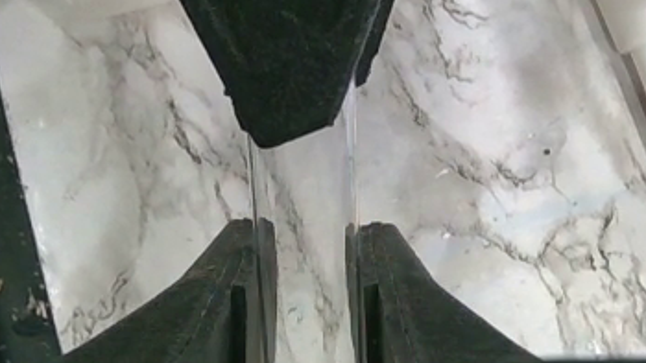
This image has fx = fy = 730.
What is the fingertip distance to the tube located at 301,362? -> 1.3 inches
